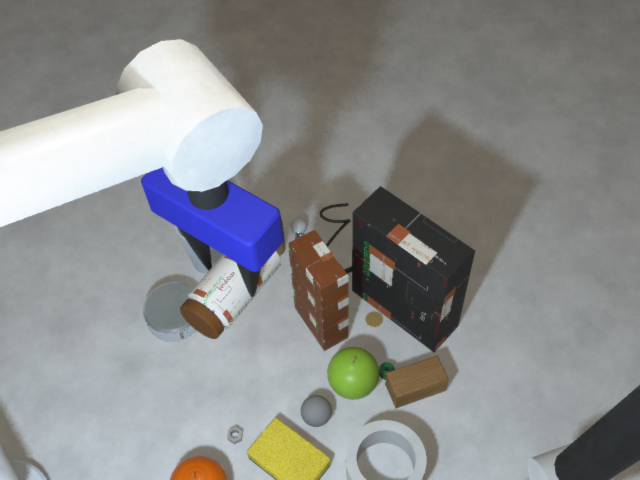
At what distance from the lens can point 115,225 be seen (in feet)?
4.579

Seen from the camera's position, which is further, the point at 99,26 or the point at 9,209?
the point at 99,26

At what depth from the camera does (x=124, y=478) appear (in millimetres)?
1171

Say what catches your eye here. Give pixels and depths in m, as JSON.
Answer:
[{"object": "box", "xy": [319, 289], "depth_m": 1.120}, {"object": "can", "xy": [167, 312], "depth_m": 1.267}]

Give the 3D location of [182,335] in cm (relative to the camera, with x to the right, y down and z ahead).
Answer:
(-19.9, 13.8, 126.6)

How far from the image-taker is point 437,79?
5.078ft

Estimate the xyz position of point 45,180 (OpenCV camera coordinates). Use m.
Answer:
(-0.223, -0.048, 0.712)

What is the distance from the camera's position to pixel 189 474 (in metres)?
1.099

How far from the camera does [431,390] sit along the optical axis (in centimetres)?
120.3

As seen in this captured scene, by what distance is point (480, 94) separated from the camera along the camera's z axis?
1526mm

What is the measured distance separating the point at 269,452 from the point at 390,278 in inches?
11.15

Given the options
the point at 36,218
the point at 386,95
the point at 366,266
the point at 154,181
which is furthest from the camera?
the point at 386,95

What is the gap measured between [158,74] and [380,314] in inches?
24.40

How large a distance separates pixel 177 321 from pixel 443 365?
38.6 cm

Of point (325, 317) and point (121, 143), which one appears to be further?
point (325, 317)

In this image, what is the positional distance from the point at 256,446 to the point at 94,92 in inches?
28.93

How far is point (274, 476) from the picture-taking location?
1.153 meters

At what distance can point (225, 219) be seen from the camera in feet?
2.961
